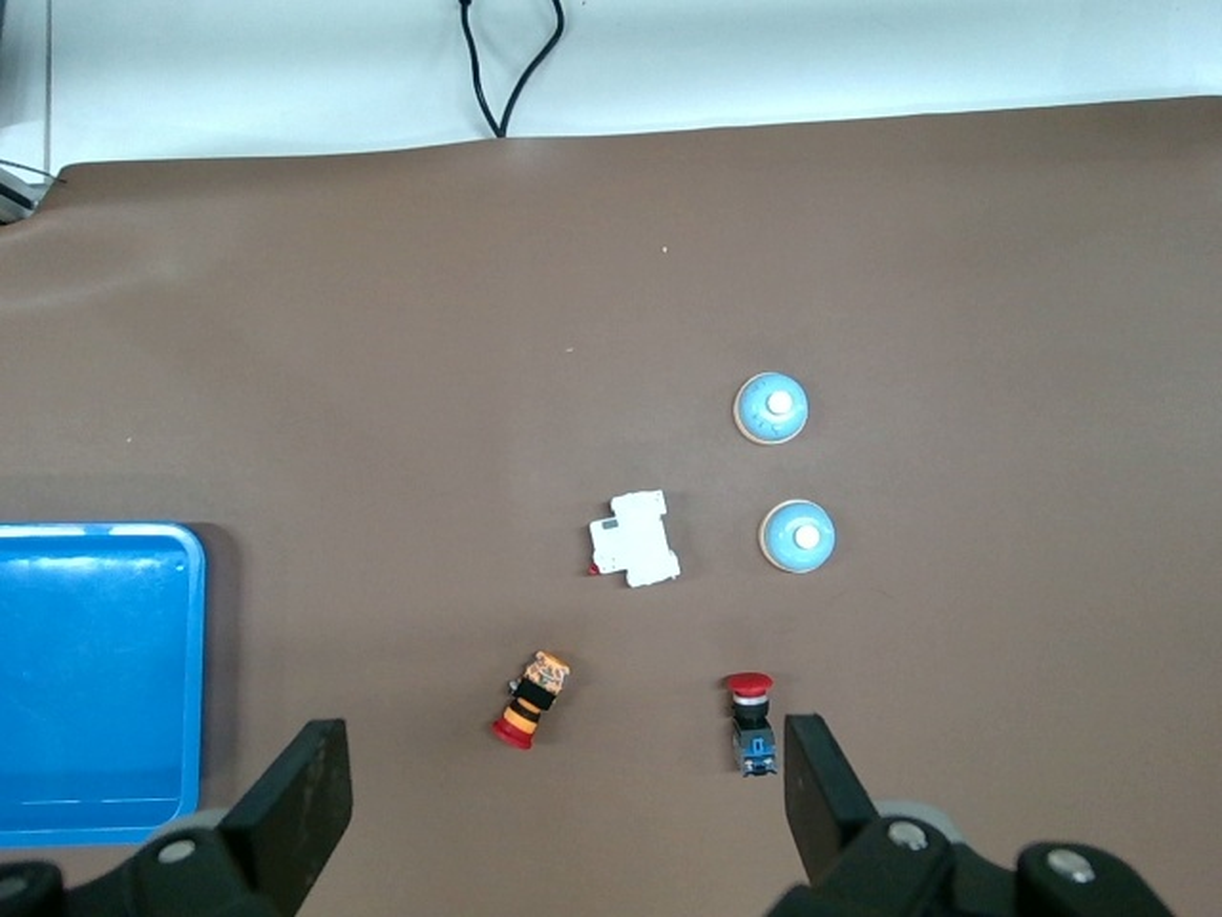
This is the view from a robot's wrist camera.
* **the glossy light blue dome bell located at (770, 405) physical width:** 6.4 cm
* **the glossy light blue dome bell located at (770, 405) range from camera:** 63.1 cm
